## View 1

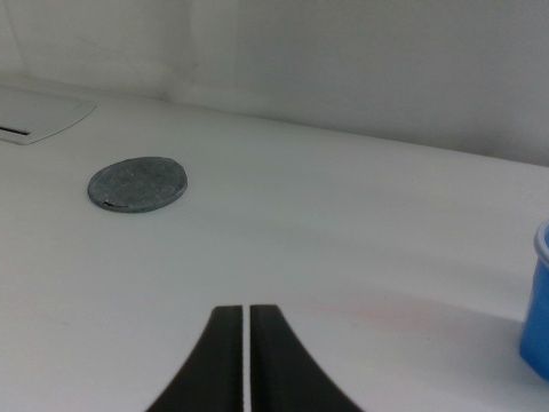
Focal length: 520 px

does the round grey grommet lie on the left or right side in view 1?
Left
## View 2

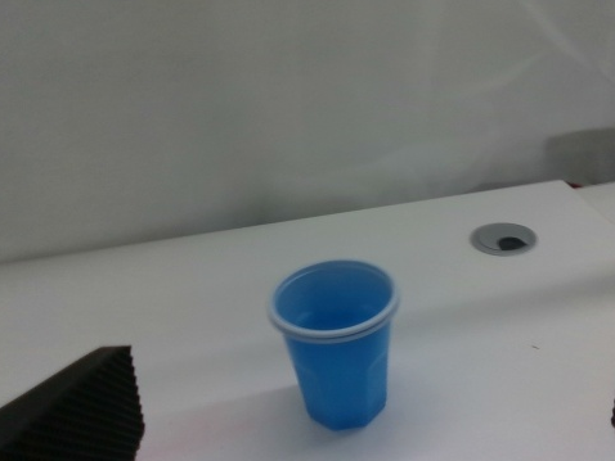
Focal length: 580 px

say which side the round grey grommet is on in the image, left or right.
Right
